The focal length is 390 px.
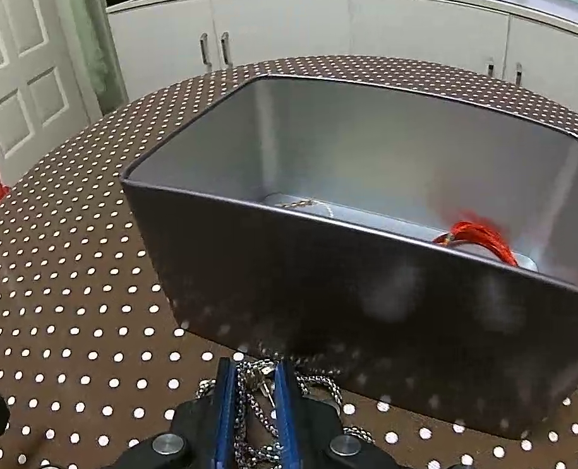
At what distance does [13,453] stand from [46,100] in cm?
210.0

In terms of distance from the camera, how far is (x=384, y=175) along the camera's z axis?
0.552 feet

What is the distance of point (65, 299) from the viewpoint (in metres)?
0.155

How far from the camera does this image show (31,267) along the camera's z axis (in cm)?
17.3

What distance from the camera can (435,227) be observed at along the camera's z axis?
17.3cm

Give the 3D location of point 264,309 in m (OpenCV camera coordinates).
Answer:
(-0.007, 0.021, 0.108)

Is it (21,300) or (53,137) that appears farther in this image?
(53,137)

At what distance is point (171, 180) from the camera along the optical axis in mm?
123

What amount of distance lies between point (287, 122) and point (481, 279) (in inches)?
4.81

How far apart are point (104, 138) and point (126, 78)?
3.432 ft

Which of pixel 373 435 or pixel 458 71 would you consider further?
pixel 458 71

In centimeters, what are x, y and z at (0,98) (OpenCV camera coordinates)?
(-129.4, -67.7, 135.8)

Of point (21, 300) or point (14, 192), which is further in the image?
point (14, 192)

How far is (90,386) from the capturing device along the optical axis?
12.1 centimetres

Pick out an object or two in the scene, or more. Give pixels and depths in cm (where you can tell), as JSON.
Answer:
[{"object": "polka-dot table", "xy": [78, 305], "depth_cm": 15.2}, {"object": "thin chain", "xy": [305, 204]}, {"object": "grey metal box", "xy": [381, 267], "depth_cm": 8.0}, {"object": "silver chain necklace", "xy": [254, 457]}]

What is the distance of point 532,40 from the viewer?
0.672 m

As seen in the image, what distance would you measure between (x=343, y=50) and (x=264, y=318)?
3.023ft

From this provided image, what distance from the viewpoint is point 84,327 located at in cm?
14.3
